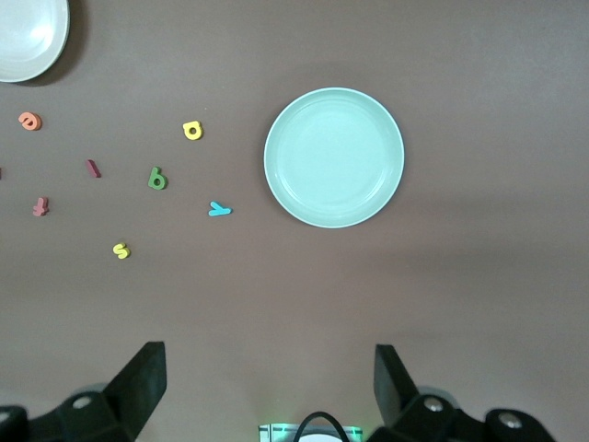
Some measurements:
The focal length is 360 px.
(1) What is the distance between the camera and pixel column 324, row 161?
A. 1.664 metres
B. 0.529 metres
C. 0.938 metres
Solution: B. 0.529 metres
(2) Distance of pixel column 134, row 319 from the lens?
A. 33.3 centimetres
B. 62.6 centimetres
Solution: B. 62.6 centimetres
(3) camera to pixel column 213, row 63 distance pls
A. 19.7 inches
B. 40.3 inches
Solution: A. 19.7 inches
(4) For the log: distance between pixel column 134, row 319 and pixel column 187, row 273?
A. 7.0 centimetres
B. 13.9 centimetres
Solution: B. 13.9 centimetres
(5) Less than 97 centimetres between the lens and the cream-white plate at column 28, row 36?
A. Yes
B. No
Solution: A. Yes
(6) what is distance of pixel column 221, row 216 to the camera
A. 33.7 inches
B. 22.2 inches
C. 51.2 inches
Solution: B. 22.2 inches
